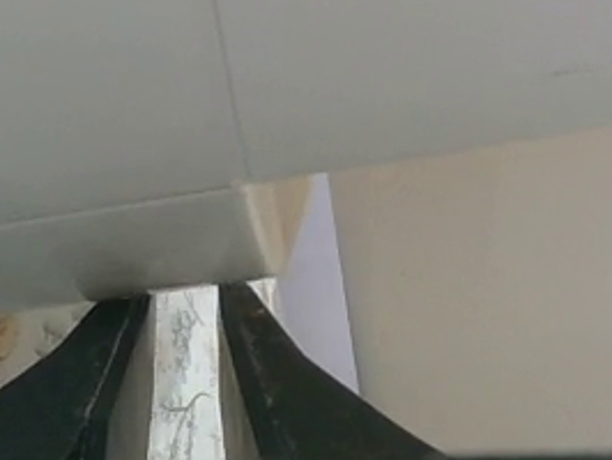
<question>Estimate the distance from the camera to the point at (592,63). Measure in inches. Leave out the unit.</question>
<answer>3.9</answer>
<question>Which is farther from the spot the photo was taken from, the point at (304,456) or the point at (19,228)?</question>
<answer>point at (19,228)</answer>
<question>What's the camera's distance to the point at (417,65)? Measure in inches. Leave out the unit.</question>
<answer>4.0</answer>
